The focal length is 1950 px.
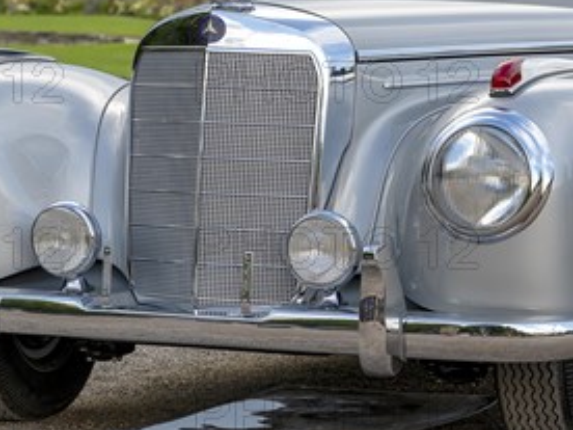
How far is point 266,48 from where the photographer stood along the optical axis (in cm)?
547

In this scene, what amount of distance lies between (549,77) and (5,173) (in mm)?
1653

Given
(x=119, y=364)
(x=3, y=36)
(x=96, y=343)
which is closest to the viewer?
(x=96, y=343)

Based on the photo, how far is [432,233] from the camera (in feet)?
17.0

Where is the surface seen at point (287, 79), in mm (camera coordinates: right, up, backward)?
(3, 377, -5444)

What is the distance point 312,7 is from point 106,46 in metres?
18.2

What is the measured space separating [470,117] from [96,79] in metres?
1.50

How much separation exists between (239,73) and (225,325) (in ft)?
2.39

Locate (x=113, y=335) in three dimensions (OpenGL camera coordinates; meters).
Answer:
(-0.48, -0.33, -5.45)

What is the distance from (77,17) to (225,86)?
118 ft

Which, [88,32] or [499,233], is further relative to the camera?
[88,32]

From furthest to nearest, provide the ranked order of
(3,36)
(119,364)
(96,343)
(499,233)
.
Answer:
1. (3,36)
2. (119,364)
3. (96,343)
4. (499,233)

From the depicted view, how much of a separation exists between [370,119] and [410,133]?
0.42 ft

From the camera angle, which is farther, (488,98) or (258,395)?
(258,395)

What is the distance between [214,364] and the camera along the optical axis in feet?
24.4

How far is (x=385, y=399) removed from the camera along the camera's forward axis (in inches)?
255

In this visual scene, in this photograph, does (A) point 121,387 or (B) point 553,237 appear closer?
(B) point 553,237

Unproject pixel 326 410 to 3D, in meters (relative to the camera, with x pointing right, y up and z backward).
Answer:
(0.13, -0.63, -6.36)

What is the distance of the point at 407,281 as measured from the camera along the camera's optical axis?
5.23 meters

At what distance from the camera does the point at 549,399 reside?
17.6 ft

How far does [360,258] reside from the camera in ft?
17.0

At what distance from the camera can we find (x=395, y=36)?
5.63 meters

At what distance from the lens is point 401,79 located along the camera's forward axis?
5.57m
